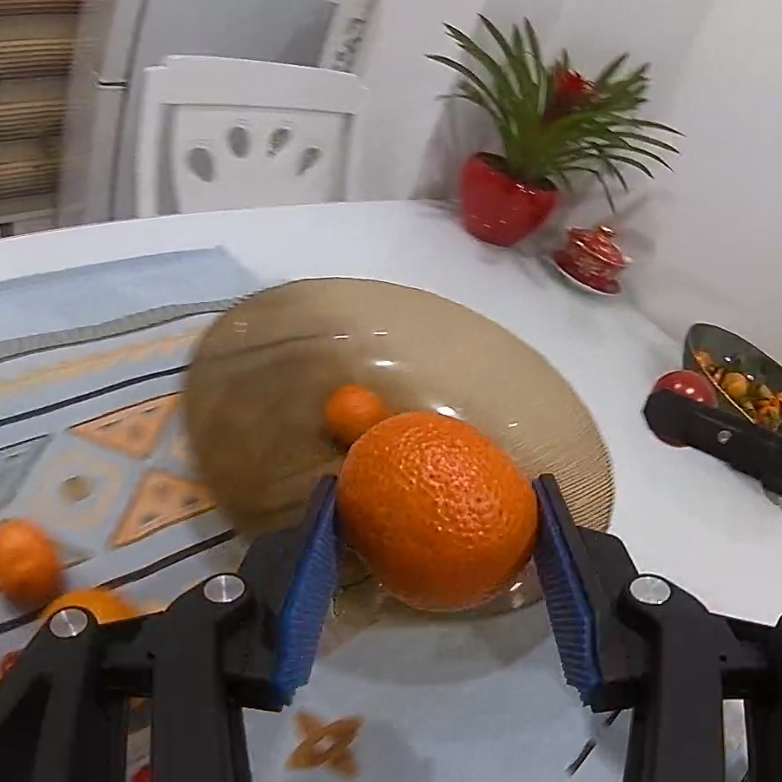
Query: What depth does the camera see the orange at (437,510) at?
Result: The orange at (437,510) sits about 10 centimetres away.
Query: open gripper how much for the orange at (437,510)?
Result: I'd put it at 4 centimetres.
